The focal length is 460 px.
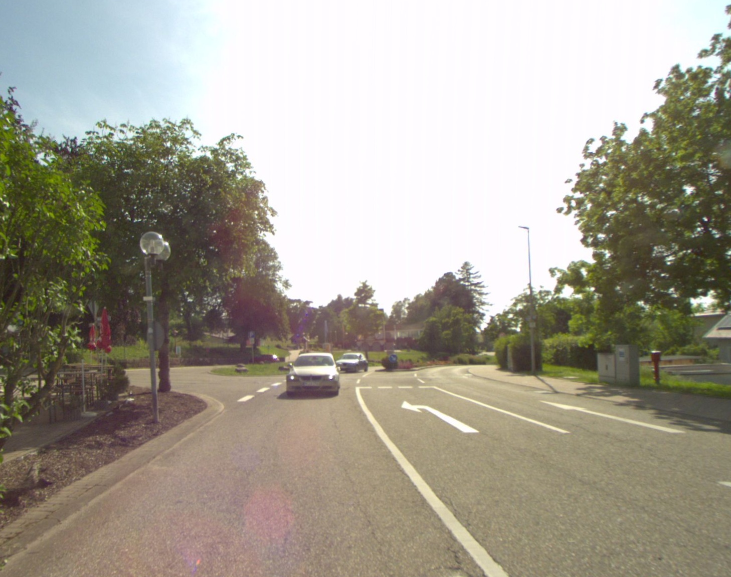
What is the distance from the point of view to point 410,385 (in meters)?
20.1

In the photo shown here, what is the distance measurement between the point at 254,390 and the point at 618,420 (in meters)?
12.3

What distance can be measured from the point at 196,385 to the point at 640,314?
58.1ft

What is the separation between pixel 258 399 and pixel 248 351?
55.7 m

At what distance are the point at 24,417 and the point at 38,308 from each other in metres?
1.04

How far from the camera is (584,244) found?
19.8m

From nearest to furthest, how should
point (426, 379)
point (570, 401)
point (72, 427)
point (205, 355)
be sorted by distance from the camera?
point (72, 427), point (570, 401), point (426, 379), point (205, 355)

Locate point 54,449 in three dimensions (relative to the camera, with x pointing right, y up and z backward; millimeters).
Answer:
(-4661, -2366, -5901)

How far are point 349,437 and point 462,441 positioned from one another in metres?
1.99

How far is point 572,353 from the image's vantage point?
33.5 meters

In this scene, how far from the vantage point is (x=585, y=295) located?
2178cm

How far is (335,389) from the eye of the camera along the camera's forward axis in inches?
612

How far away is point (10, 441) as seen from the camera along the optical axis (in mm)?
3232

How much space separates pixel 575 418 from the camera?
10.7 meters

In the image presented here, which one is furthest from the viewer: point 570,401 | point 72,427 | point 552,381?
point 552,381

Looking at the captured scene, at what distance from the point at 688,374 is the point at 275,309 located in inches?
1906

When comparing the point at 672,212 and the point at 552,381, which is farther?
the point at 552,381

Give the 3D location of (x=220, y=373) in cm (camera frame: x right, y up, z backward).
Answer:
(-932, -533, -2745)

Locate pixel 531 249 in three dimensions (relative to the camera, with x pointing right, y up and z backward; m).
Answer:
(7.99, 1.80, -25.18)

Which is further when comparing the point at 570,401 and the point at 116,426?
the point at 570,401

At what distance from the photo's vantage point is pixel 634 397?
14336 millimetres

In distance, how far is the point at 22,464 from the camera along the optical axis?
200 inches

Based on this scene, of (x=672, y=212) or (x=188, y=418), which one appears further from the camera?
(x=672, y=212)
